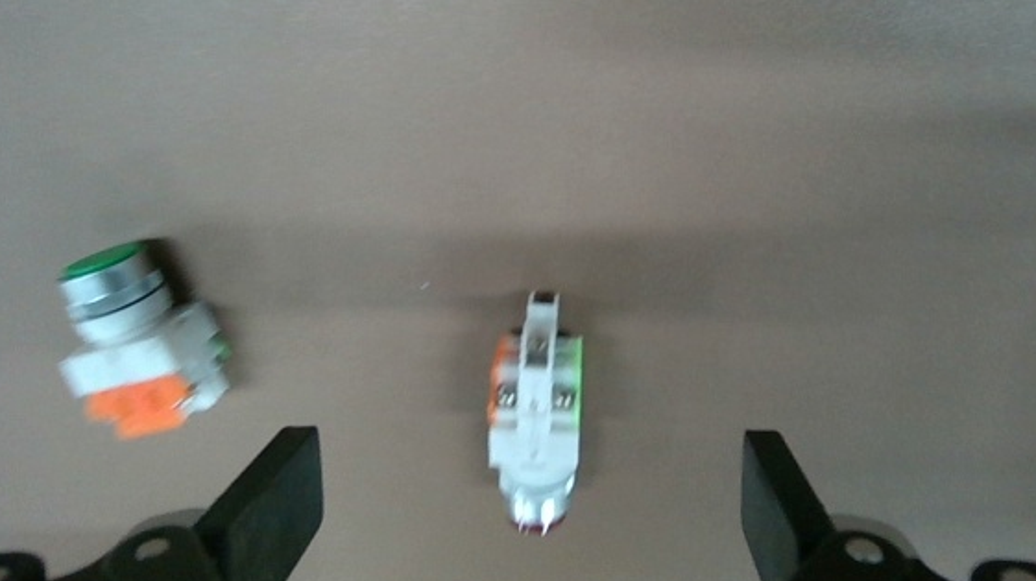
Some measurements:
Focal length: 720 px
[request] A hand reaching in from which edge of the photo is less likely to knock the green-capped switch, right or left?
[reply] Right
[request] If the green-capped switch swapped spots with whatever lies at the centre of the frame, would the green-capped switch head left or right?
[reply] Right
